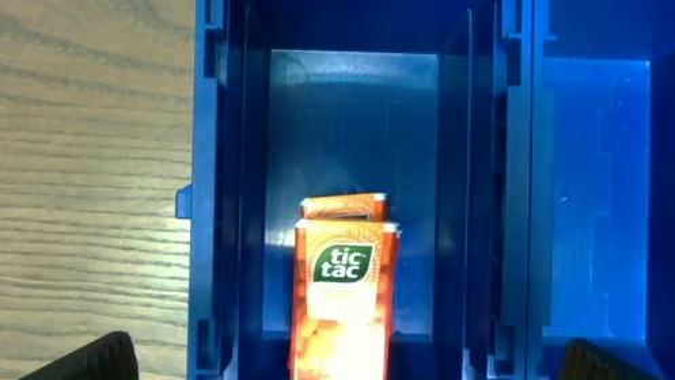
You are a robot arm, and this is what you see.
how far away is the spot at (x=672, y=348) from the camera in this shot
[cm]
18.8 centimetres.
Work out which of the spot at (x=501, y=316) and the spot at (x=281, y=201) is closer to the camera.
The spot at (x=501, y=316).
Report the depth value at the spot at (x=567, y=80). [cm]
20.8 centimetres.
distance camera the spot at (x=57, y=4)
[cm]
21.5 centimetres.
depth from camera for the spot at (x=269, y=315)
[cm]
20.3 centimetres.
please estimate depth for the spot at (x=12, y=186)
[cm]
21.1 centimetres.
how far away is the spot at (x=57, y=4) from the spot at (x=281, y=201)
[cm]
14.6 centimetres.
